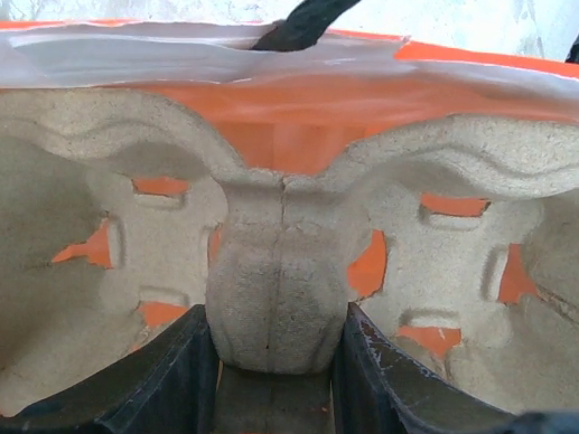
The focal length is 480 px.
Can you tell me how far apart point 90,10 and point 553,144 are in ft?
0.948

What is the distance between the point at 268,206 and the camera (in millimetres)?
117

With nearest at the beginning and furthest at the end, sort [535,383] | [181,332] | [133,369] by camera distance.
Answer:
1. [133,369]
2. [181,332]
3. [535,383]

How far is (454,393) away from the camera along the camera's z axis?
0.078 metres

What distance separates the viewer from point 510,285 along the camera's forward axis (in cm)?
15.8

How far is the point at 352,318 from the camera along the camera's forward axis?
12.3 cm

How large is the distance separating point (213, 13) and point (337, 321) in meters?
0.265

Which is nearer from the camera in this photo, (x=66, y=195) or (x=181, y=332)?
(x=181, y=332)

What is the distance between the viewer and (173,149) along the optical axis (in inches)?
4.80

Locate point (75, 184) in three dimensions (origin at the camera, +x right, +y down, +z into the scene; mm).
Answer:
(-68, -10, 154)

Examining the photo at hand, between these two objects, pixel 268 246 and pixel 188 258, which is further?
pixel 188 258

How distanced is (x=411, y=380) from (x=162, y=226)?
104mm

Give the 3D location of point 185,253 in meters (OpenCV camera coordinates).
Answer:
(-0.035, 0.012, 0.162)

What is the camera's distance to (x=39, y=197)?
148 mm

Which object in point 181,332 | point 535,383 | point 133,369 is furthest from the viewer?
point 535,383

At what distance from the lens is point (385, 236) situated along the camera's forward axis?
0.510 ft

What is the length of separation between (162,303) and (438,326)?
0.096m

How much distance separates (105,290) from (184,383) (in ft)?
0.281

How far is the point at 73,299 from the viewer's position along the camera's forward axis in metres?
0.160

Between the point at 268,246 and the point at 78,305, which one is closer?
the point at 268,246

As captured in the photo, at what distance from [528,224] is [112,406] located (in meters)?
0.132

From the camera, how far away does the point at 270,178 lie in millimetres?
112

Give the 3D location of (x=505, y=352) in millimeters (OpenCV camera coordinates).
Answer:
(72, 46, 157)
